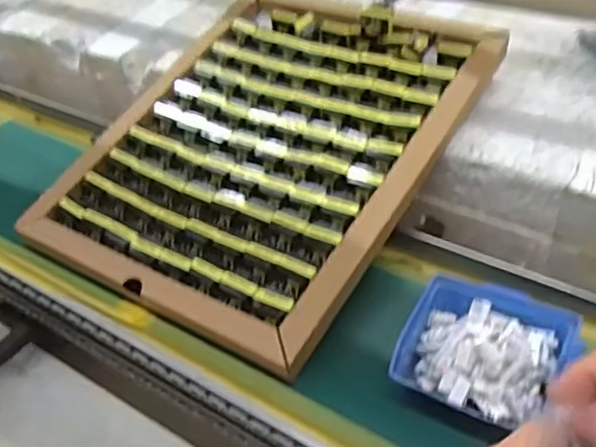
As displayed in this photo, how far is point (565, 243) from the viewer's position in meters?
0.55

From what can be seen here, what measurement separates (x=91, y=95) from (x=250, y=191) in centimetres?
37.3

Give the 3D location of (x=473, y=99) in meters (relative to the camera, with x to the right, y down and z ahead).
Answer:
(0.153, -0.108, 0.584)

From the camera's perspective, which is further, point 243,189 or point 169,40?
point 169,40

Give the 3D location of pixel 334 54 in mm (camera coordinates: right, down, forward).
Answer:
(35, -165, 643)

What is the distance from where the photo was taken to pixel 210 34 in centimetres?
69.4

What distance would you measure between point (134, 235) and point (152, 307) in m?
0.07

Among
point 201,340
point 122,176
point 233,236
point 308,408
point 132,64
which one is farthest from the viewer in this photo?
point 132,64

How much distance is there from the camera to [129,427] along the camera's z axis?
1.779ft

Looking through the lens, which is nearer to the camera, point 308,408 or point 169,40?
point 308,408

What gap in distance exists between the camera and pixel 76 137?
2.522 feet

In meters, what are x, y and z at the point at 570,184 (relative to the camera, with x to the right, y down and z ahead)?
(0.212, -0.030, 0.520)

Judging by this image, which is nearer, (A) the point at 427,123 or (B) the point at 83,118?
(A) the point at 427,123

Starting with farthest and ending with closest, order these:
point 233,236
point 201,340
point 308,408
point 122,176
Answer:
1. point 122,176
2. point 233,236
3. point 201,340
4. point 308,408

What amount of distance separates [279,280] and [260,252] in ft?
0.09

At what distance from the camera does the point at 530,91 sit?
626 mm

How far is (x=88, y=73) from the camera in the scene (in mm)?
796

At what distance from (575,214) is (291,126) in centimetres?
24.3

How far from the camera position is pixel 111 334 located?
0.50 metres

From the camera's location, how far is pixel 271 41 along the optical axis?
671 mm

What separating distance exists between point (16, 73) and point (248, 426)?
2.220 feet

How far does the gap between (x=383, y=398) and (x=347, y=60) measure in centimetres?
34.1

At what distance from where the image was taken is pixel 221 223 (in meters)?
0.53
